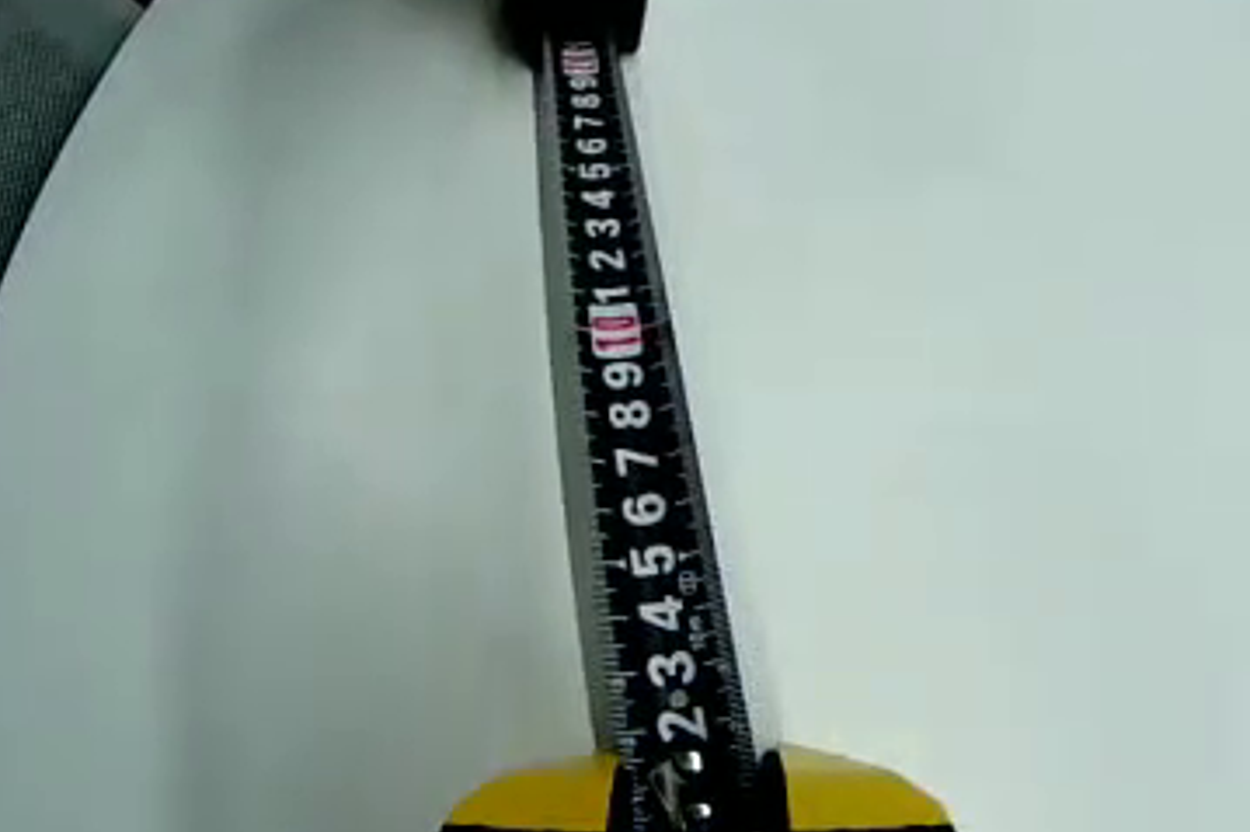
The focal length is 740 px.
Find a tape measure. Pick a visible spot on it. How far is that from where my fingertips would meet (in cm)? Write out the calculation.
Where the fingertips would meet: at (698, 751), depth ≈ 12.5 cm
Tape measure: at (659, 635), depth ≈ 12.6 cm
Ahead = object depth − fingertip depth = 12.6 − 12.5 = 0.1 cm
Right of the fingertips ≈ -0.7 cm
Down from the fingertips ≈ -2.3 cm
Distance = √(ahead² + right² + down²) = √(0.1² + (-0.7)² + (-2.3)²) = 2.4 cm
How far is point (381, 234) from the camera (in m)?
0.19
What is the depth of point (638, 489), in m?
0.14
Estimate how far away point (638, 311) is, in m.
0.16
